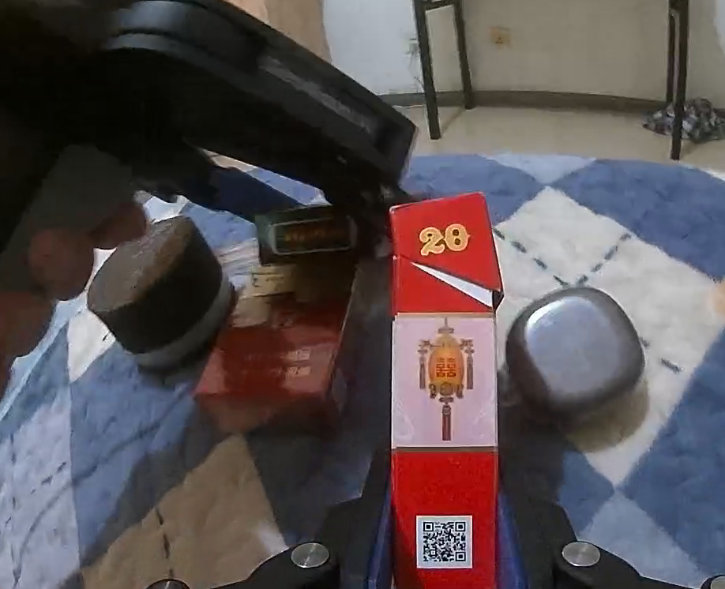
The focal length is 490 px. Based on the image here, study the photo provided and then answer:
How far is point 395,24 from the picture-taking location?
1.79 m

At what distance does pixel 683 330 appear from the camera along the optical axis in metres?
0.17

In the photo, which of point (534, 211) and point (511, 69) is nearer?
point (534, 211)

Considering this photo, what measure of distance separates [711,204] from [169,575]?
1.067 feet

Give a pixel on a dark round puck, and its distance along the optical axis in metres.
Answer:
(159, 305), 0.209 metres

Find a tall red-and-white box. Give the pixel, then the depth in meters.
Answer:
(445,352), 0.104 meters

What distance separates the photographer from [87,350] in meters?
0.27

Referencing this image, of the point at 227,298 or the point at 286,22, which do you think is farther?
the point at 286,22

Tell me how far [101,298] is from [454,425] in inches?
7.75

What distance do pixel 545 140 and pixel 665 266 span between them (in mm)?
1442

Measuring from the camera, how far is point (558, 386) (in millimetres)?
144

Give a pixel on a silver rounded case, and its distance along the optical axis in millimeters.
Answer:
(573, 344), 149 millimeters

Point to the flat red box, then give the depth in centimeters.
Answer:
(277, 368), 18.1 centimeters

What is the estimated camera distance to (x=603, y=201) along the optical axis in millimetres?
248

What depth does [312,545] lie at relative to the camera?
79 millimetres

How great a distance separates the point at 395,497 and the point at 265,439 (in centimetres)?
10.3

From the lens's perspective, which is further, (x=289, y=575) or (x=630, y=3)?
(x=630, y=3)

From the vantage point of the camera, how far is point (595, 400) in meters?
0.14

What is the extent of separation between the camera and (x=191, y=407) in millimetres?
214

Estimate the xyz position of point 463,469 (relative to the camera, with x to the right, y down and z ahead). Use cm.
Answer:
(2.1, 3.7, 9.7)

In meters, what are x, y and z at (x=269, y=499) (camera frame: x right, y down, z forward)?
(-0.036, 0.074, 0.167)
